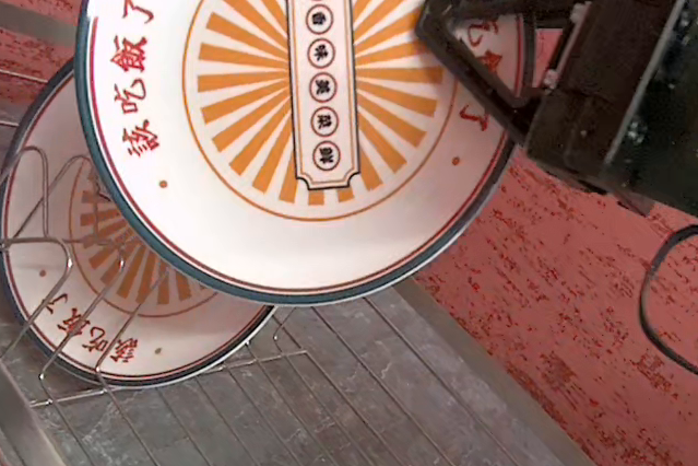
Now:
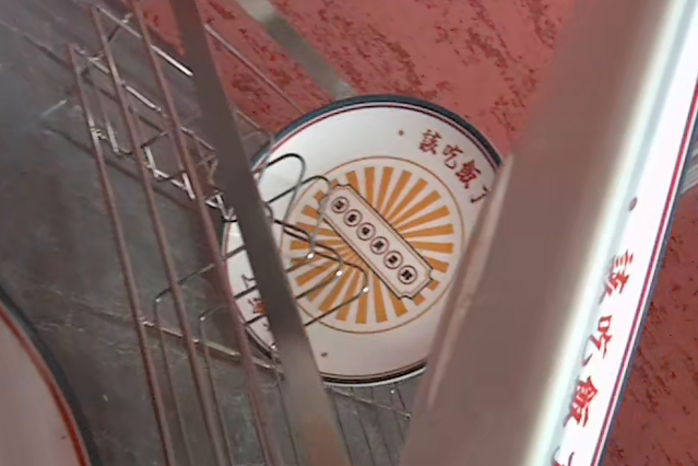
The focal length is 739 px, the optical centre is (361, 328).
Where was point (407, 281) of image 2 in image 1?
hidden
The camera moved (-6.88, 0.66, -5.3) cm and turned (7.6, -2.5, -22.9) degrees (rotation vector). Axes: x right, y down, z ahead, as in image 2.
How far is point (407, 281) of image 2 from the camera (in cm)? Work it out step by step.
Same point in image 1: hidden, so can't triangulate
Depth by eye ≈ 42.6 cm
